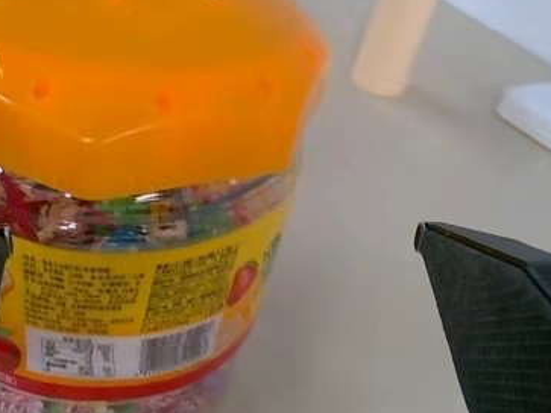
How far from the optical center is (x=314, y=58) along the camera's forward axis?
0.190 meters

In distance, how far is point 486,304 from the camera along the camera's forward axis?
0.287ft

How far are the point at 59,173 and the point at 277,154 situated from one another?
0.060 meters

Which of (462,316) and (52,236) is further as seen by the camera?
(52,236)

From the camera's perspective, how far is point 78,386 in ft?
0.603

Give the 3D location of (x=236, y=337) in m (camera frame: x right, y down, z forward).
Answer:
(-0.014, 0.046, 0.209)

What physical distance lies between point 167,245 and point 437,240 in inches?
3.08

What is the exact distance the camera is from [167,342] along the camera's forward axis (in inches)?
7.09

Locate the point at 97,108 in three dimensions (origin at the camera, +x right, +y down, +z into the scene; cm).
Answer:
(-4.2, -2.3, 13.5)

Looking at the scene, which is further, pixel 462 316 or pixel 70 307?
pixel 70 307

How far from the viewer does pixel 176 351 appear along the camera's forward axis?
186 mm

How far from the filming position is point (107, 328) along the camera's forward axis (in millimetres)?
168

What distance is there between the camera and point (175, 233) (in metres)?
0.158

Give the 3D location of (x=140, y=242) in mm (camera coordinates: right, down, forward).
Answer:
(-36, 9, 154)

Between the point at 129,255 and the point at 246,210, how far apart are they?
36 millimetres

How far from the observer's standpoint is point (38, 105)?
0.435 ft

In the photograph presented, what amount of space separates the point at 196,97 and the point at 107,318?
0.068 m

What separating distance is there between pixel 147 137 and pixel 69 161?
0.020 meters

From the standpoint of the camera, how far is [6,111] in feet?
0.437

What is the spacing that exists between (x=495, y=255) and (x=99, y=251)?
101mm
